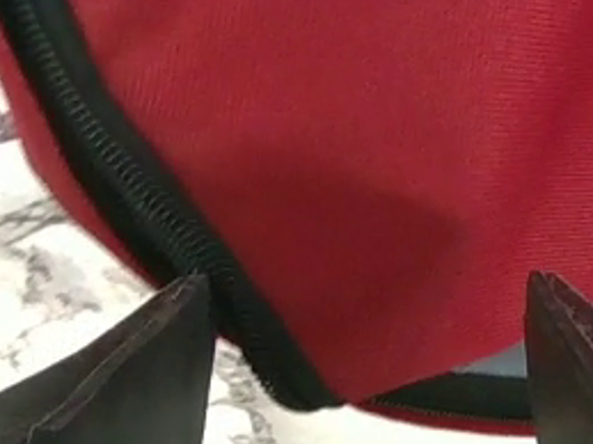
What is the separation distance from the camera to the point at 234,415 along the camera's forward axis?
29.4cm

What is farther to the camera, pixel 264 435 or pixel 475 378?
pixel 264 435

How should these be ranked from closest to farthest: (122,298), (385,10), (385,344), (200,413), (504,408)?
(200,413)
(385,10)
(385,344)
(504,408)
(122,298)

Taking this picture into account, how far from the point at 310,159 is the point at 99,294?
123 mm

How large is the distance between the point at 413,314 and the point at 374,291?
0.012m

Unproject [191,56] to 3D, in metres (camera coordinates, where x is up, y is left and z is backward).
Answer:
(0.029, 0.018, -0.157)

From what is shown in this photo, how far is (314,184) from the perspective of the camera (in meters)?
0.168

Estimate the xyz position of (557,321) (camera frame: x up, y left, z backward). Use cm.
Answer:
(-1.4, -3.6, -12.0)

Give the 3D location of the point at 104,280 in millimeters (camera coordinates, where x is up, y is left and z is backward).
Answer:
(-17, 55, -269)

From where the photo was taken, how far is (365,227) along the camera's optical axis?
0.174 metres

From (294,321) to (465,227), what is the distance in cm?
3.9

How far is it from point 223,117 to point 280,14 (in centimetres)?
2.1

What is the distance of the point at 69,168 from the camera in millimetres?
155

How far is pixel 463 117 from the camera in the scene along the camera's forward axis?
0.170m

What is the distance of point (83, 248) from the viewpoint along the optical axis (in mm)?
264

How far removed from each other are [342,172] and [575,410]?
0.075 m

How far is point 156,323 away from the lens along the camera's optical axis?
124 millimetres

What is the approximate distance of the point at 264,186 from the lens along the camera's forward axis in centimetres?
16.6

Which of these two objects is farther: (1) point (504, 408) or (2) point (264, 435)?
(2) point (264, 435)

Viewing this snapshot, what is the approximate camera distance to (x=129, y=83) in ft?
0.511

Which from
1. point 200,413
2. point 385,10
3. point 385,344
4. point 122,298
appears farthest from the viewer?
point 122,298

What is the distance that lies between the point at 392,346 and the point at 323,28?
6.8 cm

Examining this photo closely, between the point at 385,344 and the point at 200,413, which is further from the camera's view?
the point at 385,344
